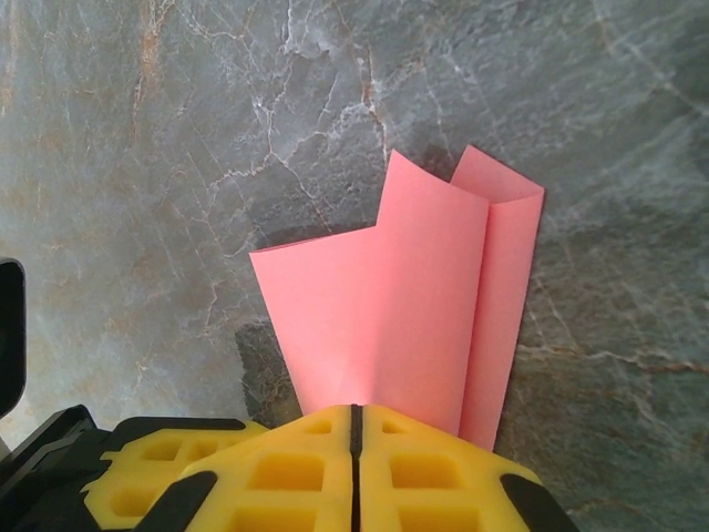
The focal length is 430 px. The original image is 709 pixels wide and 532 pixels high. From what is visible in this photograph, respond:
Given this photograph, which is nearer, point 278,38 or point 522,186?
point 522,186

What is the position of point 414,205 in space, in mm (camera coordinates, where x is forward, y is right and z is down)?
(79, 10, -10)

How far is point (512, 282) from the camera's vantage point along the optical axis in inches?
2.86

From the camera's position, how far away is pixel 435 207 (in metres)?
0.08

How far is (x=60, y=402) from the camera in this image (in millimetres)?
394

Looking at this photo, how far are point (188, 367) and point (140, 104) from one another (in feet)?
0.33

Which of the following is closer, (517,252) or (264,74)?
(517,252)

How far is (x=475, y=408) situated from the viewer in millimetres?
85

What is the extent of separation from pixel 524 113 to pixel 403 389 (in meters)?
0.06

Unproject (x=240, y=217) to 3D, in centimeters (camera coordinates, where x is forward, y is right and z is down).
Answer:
(12.0, -3.3, -1.2)

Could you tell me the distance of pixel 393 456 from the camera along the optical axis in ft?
0.23

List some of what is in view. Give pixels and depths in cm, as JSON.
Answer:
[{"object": "paper", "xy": [387, 287], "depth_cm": 8.9}]

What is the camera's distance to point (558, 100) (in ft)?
0.20

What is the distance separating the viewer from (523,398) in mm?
79

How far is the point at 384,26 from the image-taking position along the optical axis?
0.07 meters

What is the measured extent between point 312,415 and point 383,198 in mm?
44

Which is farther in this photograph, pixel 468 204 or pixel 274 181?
pixel 274 181

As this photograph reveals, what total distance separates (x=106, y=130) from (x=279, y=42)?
10.3cm
